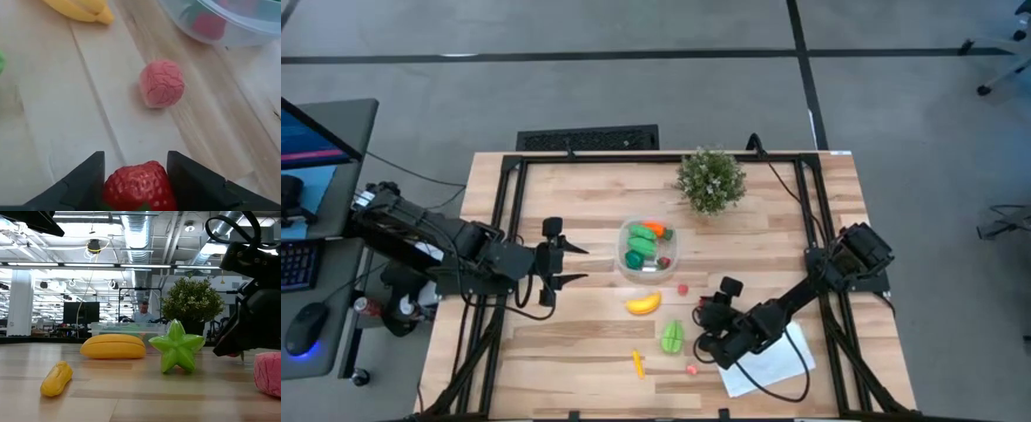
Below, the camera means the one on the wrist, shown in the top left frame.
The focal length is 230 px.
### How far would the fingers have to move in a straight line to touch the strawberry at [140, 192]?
roughly 1.0 in

